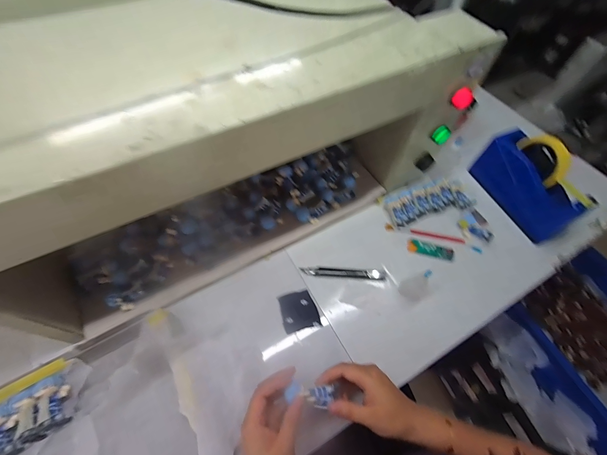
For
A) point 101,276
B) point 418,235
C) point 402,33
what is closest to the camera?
point 402,33

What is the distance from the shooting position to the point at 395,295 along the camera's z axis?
47.8cm

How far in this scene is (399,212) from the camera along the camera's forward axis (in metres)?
0.539

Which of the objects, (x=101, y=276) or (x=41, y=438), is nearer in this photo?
(x=41, y=438)

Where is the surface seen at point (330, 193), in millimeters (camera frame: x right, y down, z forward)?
(50, -63, 540)

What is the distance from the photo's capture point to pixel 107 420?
14.43 inches

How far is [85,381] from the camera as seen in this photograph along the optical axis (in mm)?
393

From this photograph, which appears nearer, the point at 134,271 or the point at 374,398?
the point at 374,398

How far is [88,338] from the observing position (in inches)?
16.10

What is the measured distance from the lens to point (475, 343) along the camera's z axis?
825 millimetres

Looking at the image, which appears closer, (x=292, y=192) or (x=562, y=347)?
(x=292, y=192)

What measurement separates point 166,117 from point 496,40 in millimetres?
399

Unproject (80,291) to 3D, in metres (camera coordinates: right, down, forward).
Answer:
(-0.342, 0.099, 0.444)

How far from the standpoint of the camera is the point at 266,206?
1.723 feet

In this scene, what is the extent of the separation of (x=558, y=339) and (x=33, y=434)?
3.797 ft

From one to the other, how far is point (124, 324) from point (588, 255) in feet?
4.121

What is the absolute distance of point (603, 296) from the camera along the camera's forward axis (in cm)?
88.6

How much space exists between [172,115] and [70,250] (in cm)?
33.9

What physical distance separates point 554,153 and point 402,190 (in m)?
0.252

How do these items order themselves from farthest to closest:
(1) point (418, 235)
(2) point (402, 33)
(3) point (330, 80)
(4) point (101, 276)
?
(1) point (418, 235) > (4) point (101, 276) > (2) point (402, 33) > (3) point (330, 80)

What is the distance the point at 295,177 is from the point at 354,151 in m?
0.137

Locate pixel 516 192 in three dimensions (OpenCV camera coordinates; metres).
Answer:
(0.407, -0.067, 0.553)

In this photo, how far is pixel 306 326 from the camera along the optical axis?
1.473 feet
